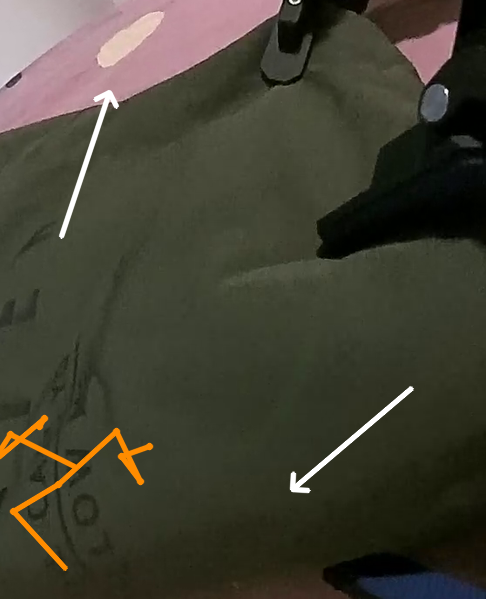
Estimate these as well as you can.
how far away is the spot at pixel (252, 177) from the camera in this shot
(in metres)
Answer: approx. 0.163 m
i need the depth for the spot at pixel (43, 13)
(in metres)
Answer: approx. 1.421 m
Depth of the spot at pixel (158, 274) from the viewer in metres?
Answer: approx. 0.140 m
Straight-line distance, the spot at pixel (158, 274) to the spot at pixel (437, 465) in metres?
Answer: approx. 0.086 m
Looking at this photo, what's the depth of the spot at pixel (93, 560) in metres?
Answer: approx. 0.100 m
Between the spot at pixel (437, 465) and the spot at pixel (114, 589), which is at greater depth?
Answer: the spot at pixel (114, 589)
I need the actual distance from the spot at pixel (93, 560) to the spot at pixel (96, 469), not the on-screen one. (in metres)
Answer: approx. 0.020 m
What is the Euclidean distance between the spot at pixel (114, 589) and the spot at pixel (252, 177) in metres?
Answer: approx. 0.122 m
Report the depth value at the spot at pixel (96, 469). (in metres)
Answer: approx. 0.103 m
